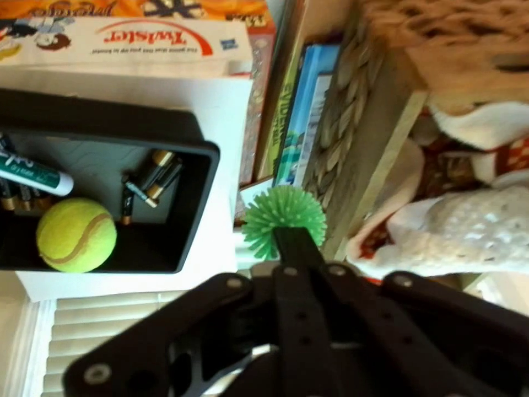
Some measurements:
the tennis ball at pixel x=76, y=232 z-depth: 12in.
